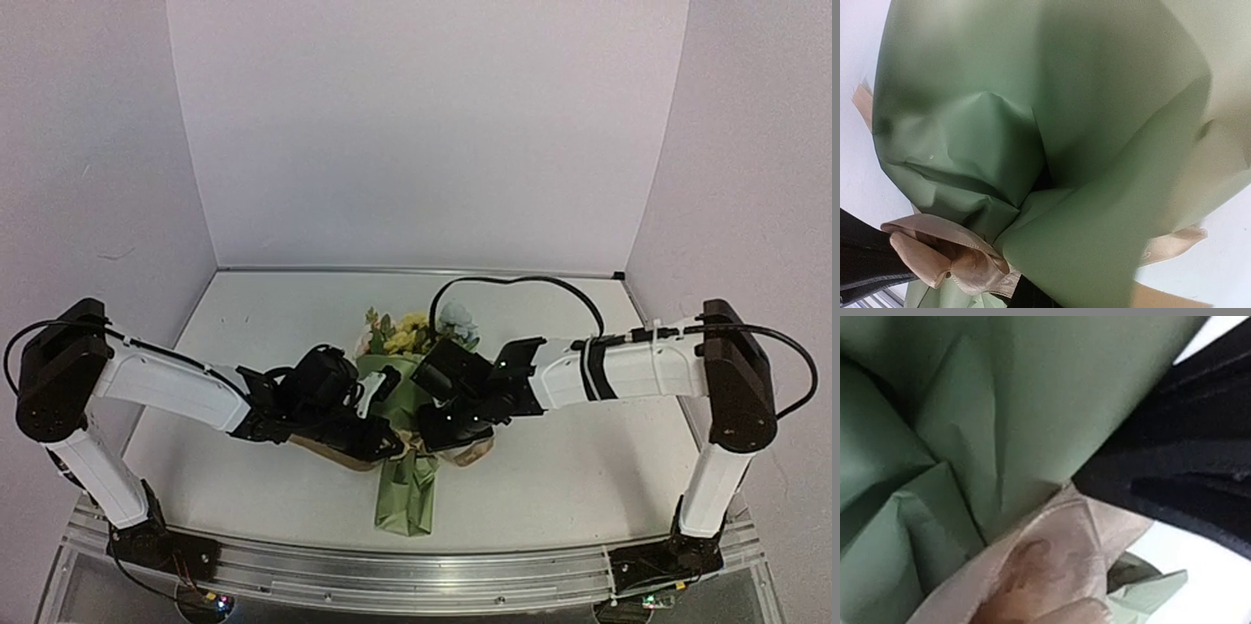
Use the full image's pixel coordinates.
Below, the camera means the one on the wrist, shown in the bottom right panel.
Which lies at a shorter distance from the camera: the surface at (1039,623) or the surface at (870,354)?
surface at (1039,623)
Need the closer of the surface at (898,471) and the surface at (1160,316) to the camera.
surface at (1160,316)
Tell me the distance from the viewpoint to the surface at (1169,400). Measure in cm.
9.3
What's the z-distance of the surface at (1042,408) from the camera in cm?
9.7
